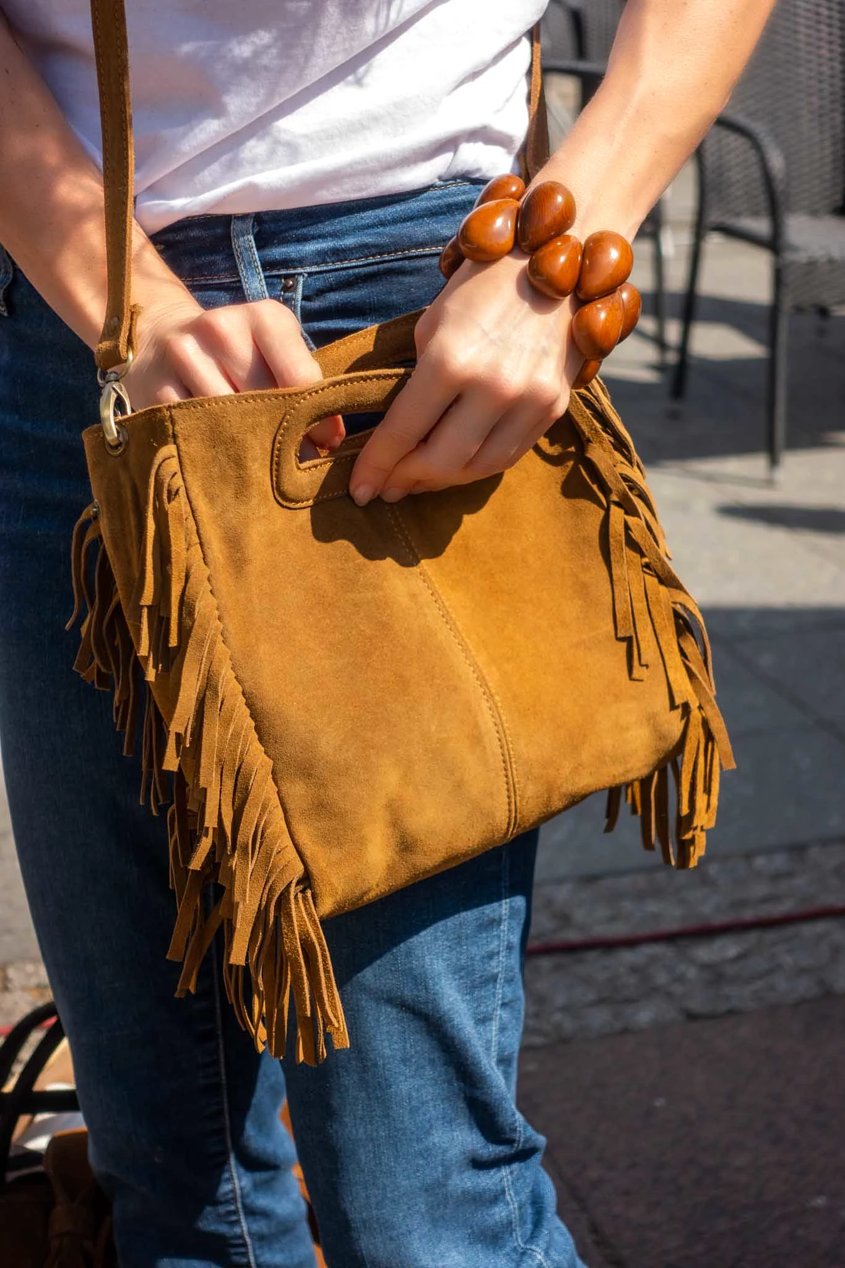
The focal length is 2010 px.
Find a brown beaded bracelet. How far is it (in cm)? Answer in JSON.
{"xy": [554, 259], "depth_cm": 104.4}
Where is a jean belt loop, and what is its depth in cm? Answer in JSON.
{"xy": [247, 257], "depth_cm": 111.5}
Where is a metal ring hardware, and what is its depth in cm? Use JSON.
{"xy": [113, 416], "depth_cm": 107.7}
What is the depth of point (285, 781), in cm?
107.9
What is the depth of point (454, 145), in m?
1.137
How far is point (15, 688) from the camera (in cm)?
124.2
